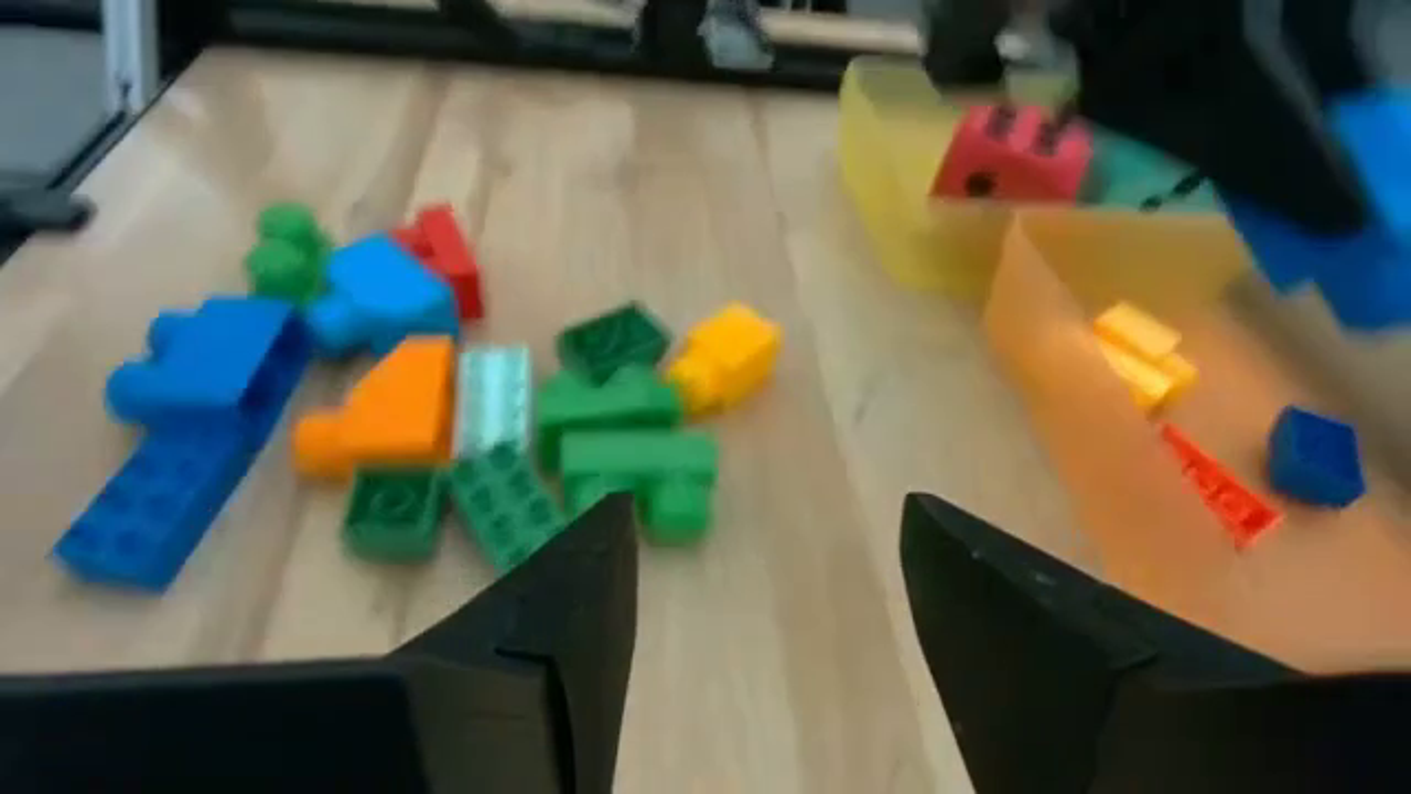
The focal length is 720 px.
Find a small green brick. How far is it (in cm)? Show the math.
Pixel: (508, 510)
Edges: (466, 526), (539, 480)
Size in the image = √((539 − 466)² + (526 − 480)²) = 86 px
Physical size ≈ 3.2 cm
Depth = focal length × physical size / size in the image = 720 × 3.2 / 86 = 26.8 cm
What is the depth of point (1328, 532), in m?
0.348
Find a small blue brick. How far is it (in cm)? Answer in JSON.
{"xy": [1315, 464], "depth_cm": 34.8}
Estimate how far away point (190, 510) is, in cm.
26.5
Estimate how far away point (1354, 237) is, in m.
0.191
